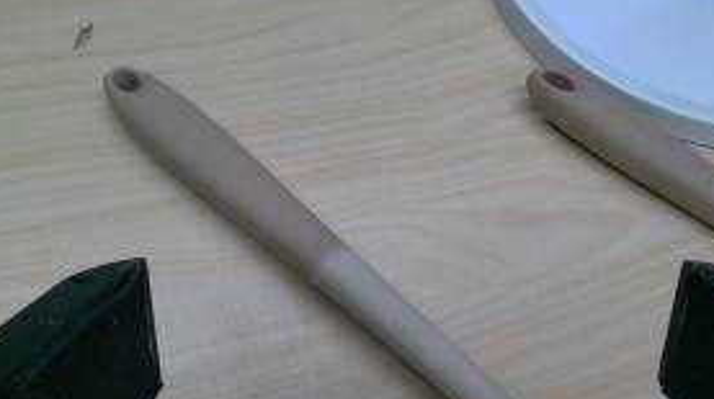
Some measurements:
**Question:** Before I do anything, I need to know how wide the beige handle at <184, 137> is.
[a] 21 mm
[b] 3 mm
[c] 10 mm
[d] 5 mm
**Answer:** [a]

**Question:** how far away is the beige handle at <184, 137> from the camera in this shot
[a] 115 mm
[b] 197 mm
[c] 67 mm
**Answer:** [b]

